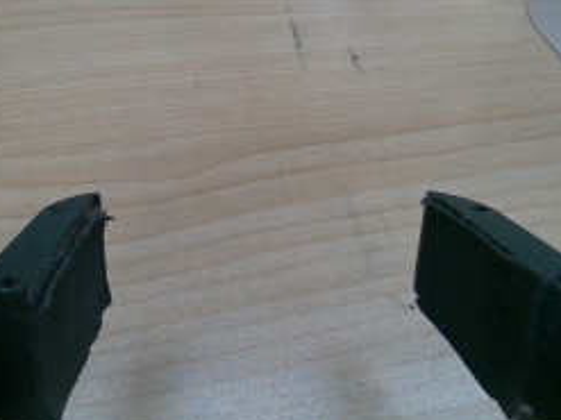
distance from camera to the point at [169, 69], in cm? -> 19.4 centimetres
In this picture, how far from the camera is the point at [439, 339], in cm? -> 14.0 centimetres
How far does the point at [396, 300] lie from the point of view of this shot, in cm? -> 14.5 centimetres
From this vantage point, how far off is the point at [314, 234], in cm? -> 15.6 centimetres
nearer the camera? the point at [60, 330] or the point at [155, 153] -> the point at [60, 330]
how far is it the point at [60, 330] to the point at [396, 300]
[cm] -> 10.0 centimetres
